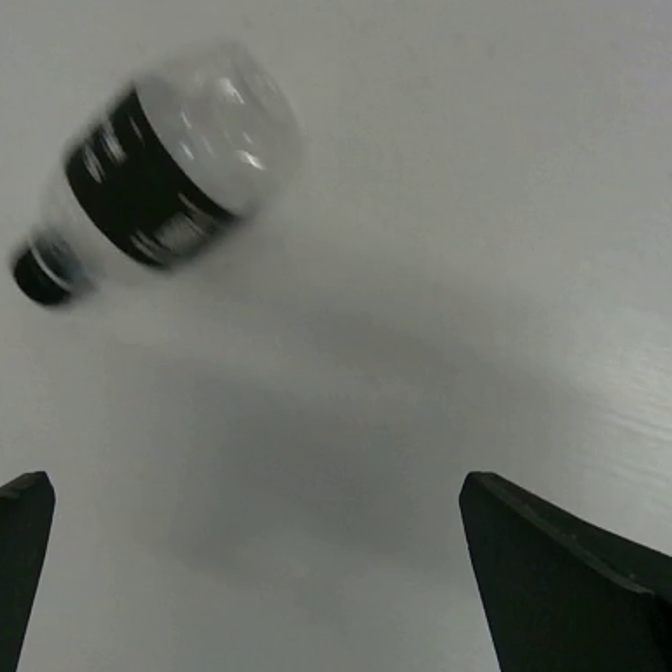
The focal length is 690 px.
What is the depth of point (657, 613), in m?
0.075
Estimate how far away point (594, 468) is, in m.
0.247
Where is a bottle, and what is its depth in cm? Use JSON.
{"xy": [191, 152], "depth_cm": 24.7}
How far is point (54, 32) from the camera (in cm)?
32.7
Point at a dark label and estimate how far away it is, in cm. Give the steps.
Pixel: (128, 184)
Endpoints: (92, 129), (193, 255)
Apparent size = sqrt((193 - 92)^2 + (255 - 129)^2) = 161 px
True size ≈ 6.0 cm
Distance from the camera = focal length * true size / apparent size = 690 * 6.0 / 161 = 25.7 cm
